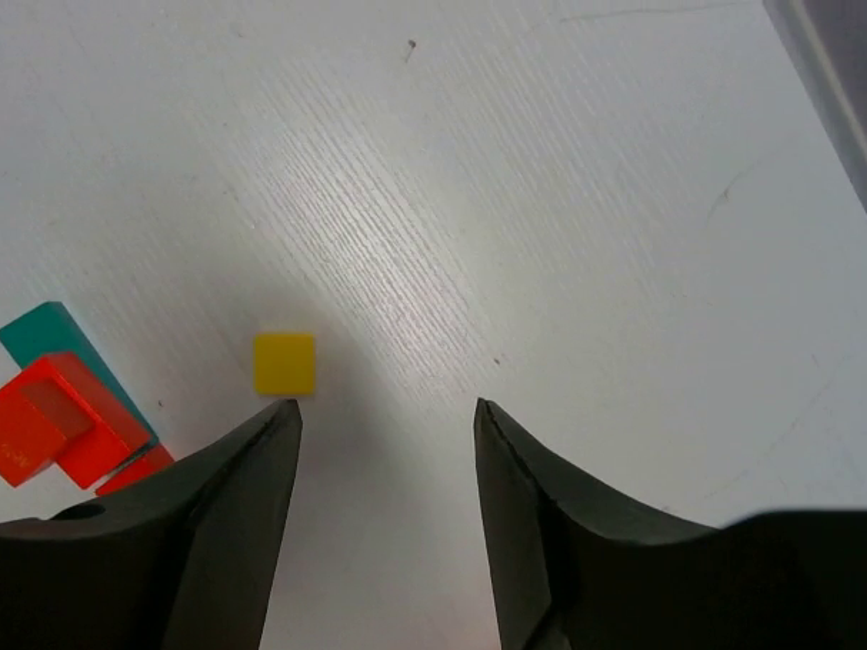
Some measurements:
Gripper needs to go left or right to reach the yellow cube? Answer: Relative to the gripper, the yellow cube is on the left.
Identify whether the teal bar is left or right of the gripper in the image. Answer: Horizontally, the teal bar is offset from the gripper to the left.
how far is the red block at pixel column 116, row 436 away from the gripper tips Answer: From the end effector fingertips to the red block at pixel column 116, row 436 it is 128mm.
